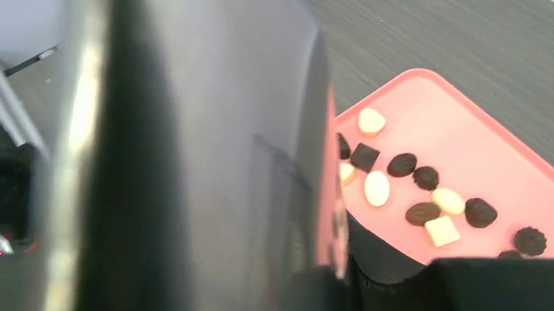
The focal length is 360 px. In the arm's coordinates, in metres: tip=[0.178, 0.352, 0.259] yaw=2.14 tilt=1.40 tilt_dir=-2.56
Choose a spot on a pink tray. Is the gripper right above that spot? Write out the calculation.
Pink tray: at (434, 123)
Spot straight below the gripper: (303, 299)
Gap right in the image ≈ 0.164 m
Gap up in the image ≈ 0.206 m
Image right, in the arm's axes = (cos(yaw), sin(yaw)) = (cos(2.14), sin(2.14)) = (-0.539, 0.842)
Image up, in the arm's axes = (-sin(yaw), cos(yaw)) = (-0.842, -0.539)
Move = gap right × image right + gap up × image up = 0.164 × (-0.539, 0.842) + 0.206 × (-0.842, -0.539) = (-0.262, 0.027) m
Target = tip + move = (0.178, 0.352) + (-0.262, 0.027) = (-0.084, 0.379) m
Length of the move = √((-0.262)² + 0.027²) = 0.263 m
Lined up (within 0.02 m)? 0.263 ≥ 0.02, so no
